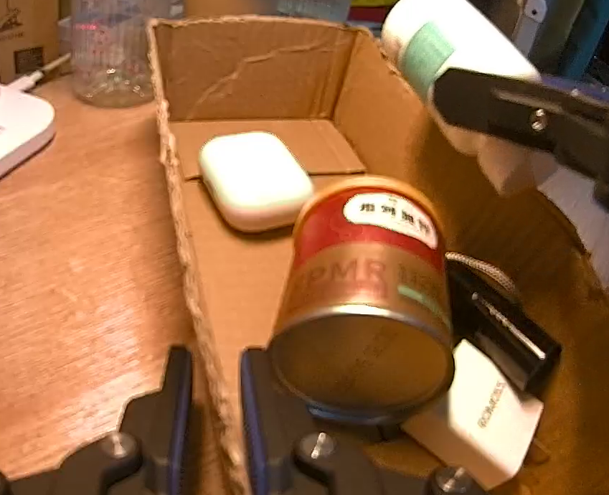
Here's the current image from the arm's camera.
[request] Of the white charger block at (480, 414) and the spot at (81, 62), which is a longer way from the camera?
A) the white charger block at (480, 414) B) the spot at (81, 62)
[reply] B
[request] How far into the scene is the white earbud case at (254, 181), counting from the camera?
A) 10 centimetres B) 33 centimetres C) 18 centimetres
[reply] C
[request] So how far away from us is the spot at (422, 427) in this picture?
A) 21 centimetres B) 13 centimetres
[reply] B
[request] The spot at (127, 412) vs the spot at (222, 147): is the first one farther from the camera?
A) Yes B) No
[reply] B
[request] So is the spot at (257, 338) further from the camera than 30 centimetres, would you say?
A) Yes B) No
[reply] B
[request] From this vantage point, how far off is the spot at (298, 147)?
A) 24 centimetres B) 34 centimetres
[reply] A
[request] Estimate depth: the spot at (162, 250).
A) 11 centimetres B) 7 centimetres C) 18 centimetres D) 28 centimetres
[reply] C
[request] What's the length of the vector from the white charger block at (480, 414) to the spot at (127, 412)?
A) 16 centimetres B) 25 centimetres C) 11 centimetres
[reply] C
